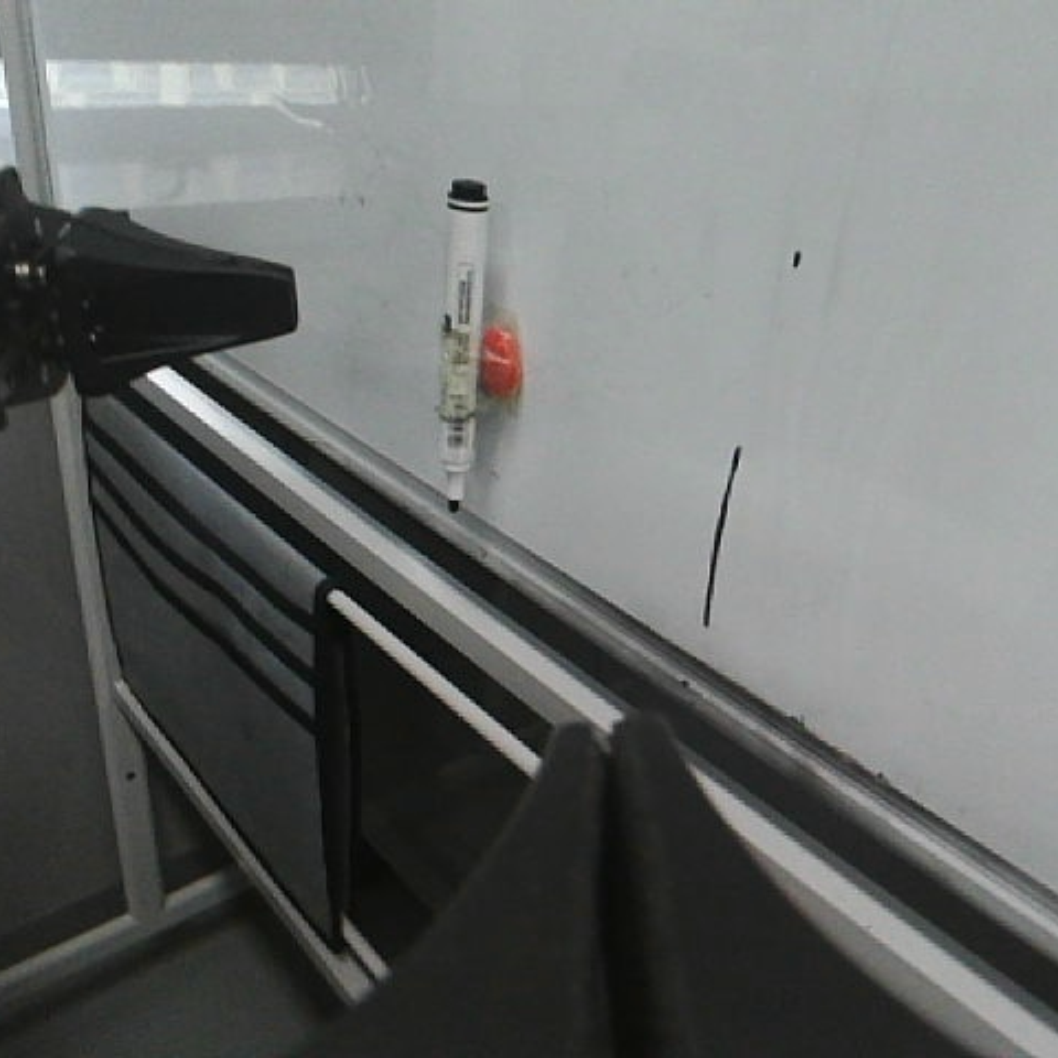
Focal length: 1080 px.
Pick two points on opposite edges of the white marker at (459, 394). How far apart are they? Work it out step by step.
True span ~ 13.5 cm
Edge pixels: (455, 510), (469, 180)
Apparent span = sqrt((469 - 455)**2 + (510 - 180)**2) = 330 px
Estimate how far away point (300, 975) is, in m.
1.282
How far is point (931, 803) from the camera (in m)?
0.325
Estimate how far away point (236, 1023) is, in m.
1.221
